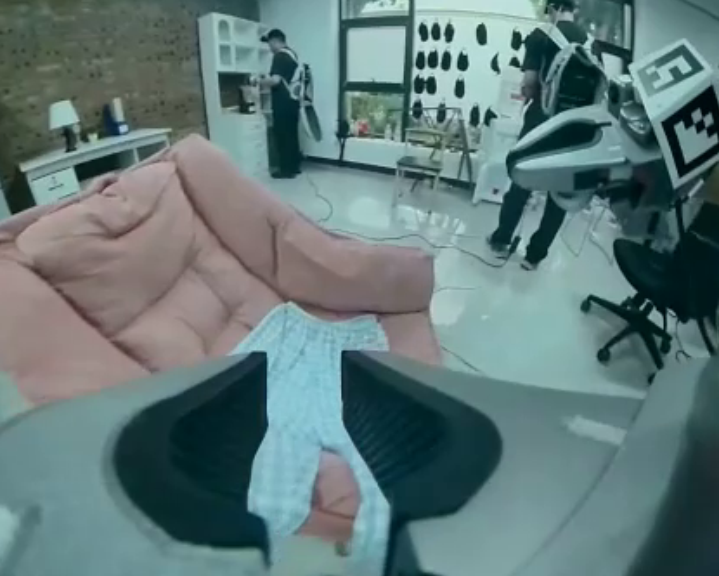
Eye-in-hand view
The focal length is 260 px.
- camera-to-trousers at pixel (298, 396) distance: 54.5 cm
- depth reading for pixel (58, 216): 21.7 cm
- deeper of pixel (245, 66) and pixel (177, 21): pixel (245, 66)
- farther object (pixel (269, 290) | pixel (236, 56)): pixel (236, 56)
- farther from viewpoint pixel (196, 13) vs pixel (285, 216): pixel (196, 13)
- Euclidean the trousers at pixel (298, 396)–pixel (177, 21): 347.5 cm
